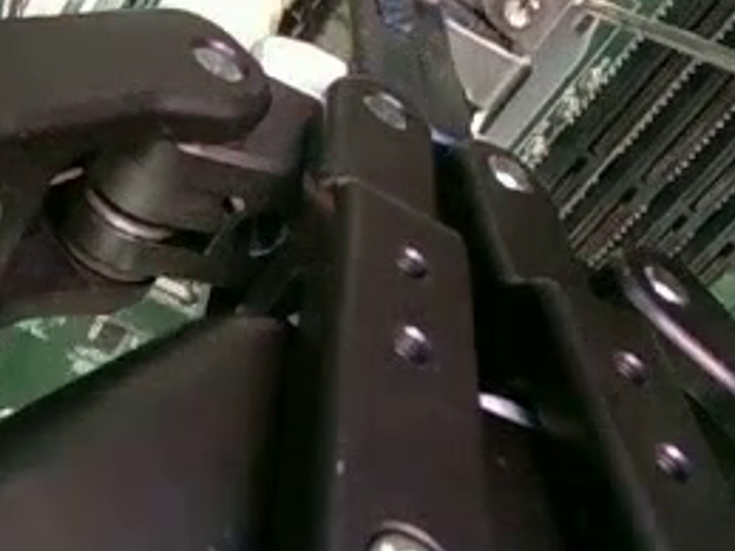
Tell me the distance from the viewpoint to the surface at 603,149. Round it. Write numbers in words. eighteen centimetres
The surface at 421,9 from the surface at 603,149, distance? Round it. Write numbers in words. four centimetres
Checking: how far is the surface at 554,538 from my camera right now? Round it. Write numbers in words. nine centimetres
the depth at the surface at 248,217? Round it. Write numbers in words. twelve centimetres
